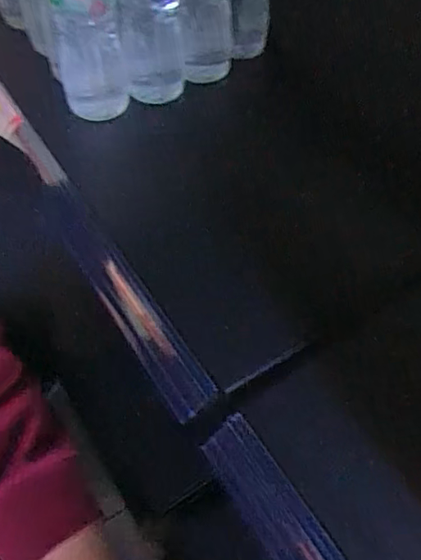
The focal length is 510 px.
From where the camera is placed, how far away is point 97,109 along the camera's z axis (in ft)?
2.030

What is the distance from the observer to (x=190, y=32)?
2.032 feet

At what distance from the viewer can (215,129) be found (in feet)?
2.184

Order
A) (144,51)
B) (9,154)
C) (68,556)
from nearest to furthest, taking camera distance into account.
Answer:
1. (68,556)
2. (9,154)
3. (144,51)

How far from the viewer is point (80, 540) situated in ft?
0.959

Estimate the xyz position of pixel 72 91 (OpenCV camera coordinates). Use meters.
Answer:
(-0.164, -0.225, 0.612)

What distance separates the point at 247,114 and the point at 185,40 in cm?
12.4

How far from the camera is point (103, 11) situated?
20.27 inches

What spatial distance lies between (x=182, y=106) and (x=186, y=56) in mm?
61

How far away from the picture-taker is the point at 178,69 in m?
0.652

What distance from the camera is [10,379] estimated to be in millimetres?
339

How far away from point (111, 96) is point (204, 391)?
387 mm

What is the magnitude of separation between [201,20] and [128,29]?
0.334ft

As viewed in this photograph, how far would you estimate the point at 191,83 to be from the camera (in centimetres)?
67.2

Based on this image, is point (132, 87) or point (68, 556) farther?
point (132, 87)

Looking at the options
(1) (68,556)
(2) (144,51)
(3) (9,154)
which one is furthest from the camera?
(2) (144,51)

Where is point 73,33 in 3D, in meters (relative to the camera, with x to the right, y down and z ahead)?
(-0.140, -0.253, 0.528)

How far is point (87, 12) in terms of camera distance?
50.1cm

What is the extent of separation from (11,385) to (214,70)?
506mm

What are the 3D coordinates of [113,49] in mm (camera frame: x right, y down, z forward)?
(-108, -256, 571)

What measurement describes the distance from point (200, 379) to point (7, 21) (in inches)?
22.37

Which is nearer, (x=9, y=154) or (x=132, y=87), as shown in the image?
(x=9, y=154)
